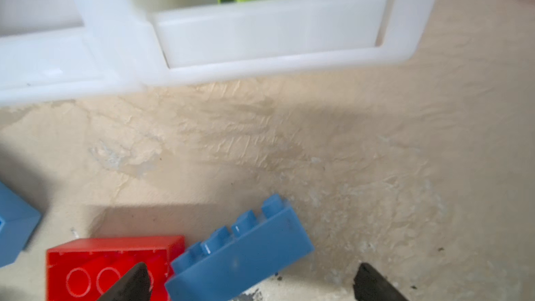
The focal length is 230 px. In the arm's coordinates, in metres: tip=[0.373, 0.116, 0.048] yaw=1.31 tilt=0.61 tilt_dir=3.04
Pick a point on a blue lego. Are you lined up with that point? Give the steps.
Blue lego: pixel (227, 262)
Spot straight below the gripper: (250, 281)
Gap right in the image: about -0.009 m
Gap up in the image: about 0.007 m
Image right, in the arm's axes = (cos(yaw), sin(yaw)) = (cos(1.31), sin(1.31)) = (0.258, 0.966)
Image up, in the arm's axes = (-sin(yaw), cos(yaw)) = (-0.966, 0.258)
Move = gap right * image right + gap up * image up = -0.009 * (0.258, 0.966) + 0.007 * (-0.966, 0.258) = (-0.009, -0.007) m
Target = tip + move = (0.373, 0.116) + (-0.009, -0.007) = (0.364, 0.109) m
Length of the move = sqrt((-0.009)^2 + (-0.007)^2) = 0.011 m
Lined up (within 0.02 m)? 0.011 < 0.02, so yes
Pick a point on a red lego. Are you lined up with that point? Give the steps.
Red lego: pixel (87, 264)
Spot straight below the gripper: (250, 281)
Gap right in the image: about -0.082 m
Gap up in the image: about 0.001 m
Image right, in the arm's axes = (cos(yaw), sin(yaw)) = (cos(1.31), sin(1.31)) = (0.258, 0.966)
Image up, in the arm's axes = (-sin(yaw), cos(yaw)) = (-0.966, 0.258)
Move = gap right * image right + gap up * image up = -0.082 * (0.258, 0.966) + 0.001 * (-0.966, 0.258) = (-0.022, -0.079) m
Target = tip + move = (0.373, 0.116) + (-0.022, -0.079) = (0.351, 0.037) m
Length of the move = sqrt((-0.022)^2 + (-0.079)^2) = 0.082 m
Lined up (within 0.02 m)? 0.082 >= 0.02, so no
